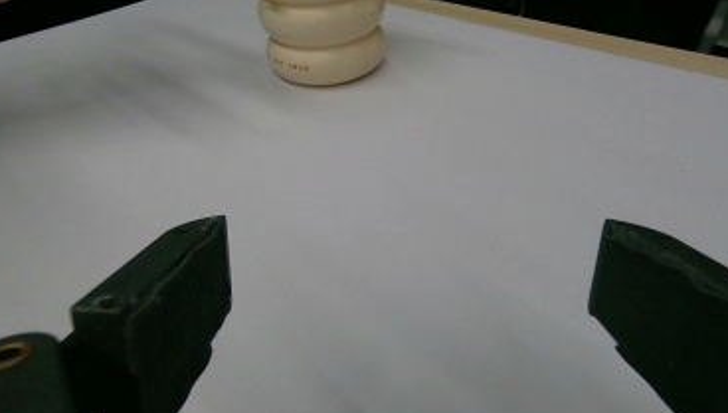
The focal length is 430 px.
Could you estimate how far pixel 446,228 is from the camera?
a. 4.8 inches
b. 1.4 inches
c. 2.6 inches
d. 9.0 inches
d
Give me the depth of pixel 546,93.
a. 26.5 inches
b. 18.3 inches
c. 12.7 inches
c
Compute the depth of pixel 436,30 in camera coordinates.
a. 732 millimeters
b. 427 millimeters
b
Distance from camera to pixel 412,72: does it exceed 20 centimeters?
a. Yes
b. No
a
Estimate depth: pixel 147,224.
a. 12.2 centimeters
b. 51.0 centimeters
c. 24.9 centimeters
c
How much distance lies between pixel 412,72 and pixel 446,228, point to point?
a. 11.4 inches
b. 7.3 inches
b
